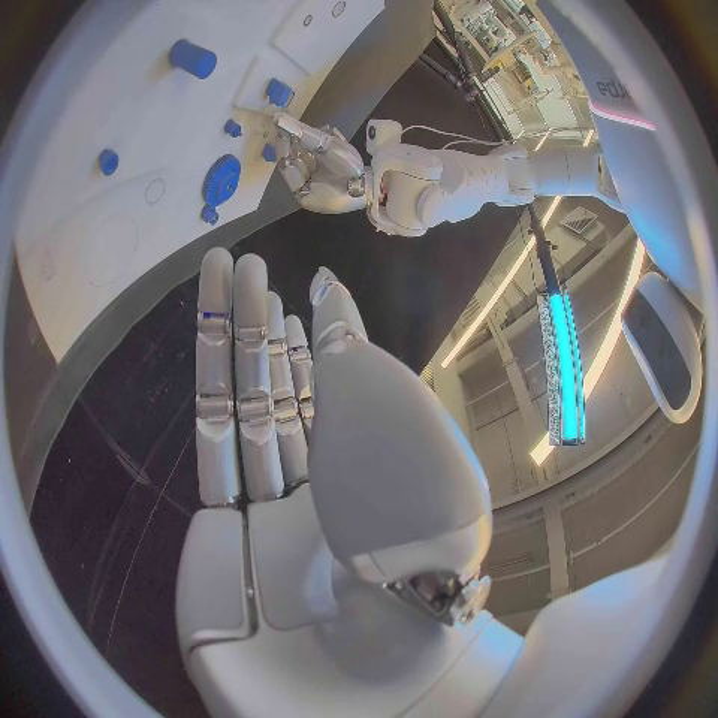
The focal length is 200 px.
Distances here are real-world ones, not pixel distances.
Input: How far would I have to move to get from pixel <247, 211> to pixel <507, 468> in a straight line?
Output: 120 inches or so.
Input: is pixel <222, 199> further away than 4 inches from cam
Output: yes
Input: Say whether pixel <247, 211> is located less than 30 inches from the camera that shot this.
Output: yes
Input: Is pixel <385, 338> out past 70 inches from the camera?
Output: no
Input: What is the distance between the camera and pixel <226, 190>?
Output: Approximately 8 inches.
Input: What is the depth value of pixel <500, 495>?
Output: It's 75 inches away.
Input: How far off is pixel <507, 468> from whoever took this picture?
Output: The depth is 78 inches.
